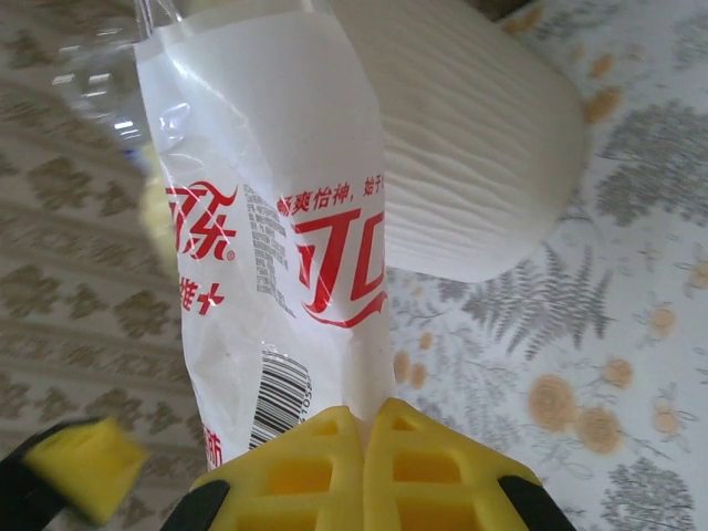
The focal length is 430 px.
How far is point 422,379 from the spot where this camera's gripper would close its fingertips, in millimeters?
389

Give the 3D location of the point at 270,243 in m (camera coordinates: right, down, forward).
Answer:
(-0.020, -0.005, 0.099)

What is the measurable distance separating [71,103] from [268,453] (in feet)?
2.051

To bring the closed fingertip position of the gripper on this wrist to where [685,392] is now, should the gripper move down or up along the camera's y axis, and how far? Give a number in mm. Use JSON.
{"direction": "down", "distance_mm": 36}

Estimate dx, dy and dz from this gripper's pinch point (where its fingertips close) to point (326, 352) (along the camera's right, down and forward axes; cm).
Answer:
(-0.8, -1.7, -0.2)

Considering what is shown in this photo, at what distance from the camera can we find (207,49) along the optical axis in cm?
8.3

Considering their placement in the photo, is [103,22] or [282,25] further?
[103,22]

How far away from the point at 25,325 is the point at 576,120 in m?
0.660

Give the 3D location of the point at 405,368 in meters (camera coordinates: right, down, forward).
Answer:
(0.056, 0.120, 0.500)

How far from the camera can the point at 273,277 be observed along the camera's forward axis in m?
0.103

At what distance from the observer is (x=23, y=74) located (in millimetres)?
515

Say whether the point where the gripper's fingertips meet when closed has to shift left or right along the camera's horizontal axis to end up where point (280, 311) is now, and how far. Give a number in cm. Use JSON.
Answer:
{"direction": "left", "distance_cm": 2.0}

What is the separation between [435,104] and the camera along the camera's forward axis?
24.5cm

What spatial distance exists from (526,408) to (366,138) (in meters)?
0.315

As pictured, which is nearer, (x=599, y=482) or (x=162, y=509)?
(x=599, y=482)

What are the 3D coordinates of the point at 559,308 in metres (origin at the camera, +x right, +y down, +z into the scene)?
(0.156, 0.033, 0.332)

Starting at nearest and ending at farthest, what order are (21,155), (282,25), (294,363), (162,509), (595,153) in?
(282,25) → (294,363) → (595,153) → (21,155) → (162,509)

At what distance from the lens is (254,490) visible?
61mm

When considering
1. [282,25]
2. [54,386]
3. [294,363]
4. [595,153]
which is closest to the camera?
[282,25]

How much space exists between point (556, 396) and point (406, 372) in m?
0.205

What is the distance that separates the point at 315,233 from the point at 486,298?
1.163 ft

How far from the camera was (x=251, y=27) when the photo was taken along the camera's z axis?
8.0cm

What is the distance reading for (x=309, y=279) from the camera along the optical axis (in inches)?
3.37

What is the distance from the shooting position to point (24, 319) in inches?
21.32

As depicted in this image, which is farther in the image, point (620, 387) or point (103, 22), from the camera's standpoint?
point (103, 22)

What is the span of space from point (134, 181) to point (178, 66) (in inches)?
21.85

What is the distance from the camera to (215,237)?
0.112 meters
